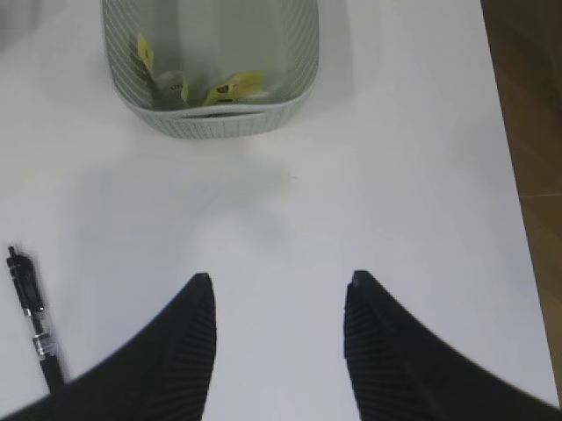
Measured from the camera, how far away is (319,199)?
38.4 cm

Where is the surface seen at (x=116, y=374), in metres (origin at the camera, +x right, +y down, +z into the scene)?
(-0.028, 0.030, 0.072)

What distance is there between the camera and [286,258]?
37.0 cm

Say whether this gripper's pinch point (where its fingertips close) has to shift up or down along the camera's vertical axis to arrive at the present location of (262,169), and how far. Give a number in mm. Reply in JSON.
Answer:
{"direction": "up", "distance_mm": 47}

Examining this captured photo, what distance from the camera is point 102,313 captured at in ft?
1.140

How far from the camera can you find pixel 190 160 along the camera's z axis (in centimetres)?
38.2

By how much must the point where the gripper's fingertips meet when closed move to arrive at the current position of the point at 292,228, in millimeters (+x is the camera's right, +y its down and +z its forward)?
(10, 5, 255)

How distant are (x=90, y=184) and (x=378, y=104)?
0.269m

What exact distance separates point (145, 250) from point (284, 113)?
16.3 cm

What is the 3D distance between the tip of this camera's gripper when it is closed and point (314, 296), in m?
0.252

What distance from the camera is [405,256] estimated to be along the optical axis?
37.9cm

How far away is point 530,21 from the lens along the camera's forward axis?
1257 millimetres

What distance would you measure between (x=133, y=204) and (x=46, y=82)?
137 millimetres

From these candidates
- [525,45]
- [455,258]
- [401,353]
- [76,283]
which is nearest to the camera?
[401,353]

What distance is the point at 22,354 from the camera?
13.21 inches

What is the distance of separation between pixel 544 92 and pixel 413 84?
1.021 meters

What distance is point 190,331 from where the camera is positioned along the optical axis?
0.090 meters

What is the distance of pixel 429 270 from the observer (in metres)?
0.377

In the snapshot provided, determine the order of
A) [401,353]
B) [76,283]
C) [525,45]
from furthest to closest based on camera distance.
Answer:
[525,45]
[76,283]
[401,353]

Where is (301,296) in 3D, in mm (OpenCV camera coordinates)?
(16, 87, 363)

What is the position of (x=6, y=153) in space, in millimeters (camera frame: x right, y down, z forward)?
(-235, -34, 370)

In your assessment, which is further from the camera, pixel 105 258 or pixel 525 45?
pixel 525 45

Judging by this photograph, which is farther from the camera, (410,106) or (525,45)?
(525,45)

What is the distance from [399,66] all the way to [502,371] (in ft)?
0.939

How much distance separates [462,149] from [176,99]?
0.877 feet

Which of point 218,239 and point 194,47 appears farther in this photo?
point 194,47

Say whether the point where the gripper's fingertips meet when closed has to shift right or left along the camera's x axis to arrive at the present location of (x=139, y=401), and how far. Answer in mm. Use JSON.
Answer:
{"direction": "left", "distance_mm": 20}
